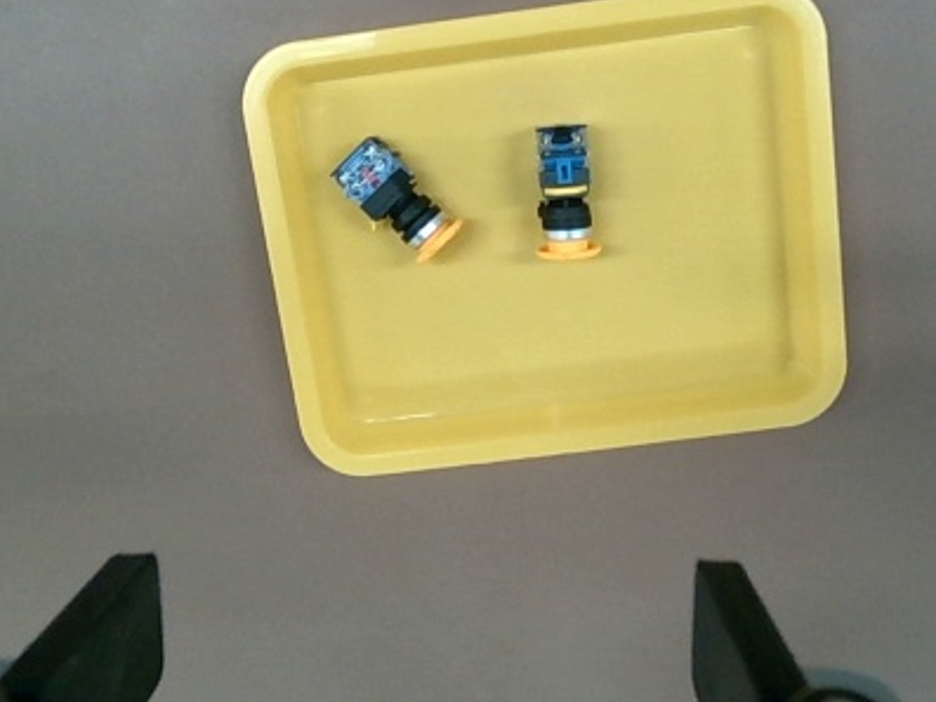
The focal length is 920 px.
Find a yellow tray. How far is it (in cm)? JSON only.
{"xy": [479, 354], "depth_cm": 57.4}
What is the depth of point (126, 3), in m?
0.542
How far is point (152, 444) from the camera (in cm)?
59.2
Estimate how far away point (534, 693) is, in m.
0.616
